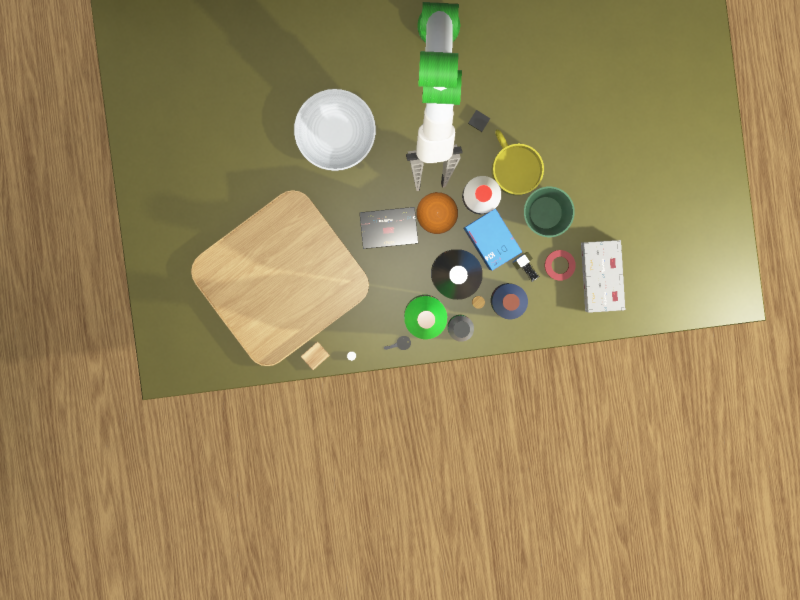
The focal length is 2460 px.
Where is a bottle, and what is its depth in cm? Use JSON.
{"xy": [481, 195], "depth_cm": 430.3}
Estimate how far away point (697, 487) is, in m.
5.341
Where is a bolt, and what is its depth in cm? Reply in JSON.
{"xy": [526, 265], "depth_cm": 449.7}
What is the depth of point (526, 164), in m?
4.510
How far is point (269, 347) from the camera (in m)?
4.519
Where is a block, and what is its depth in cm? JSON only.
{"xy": [315, 355], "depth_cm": 449.8}
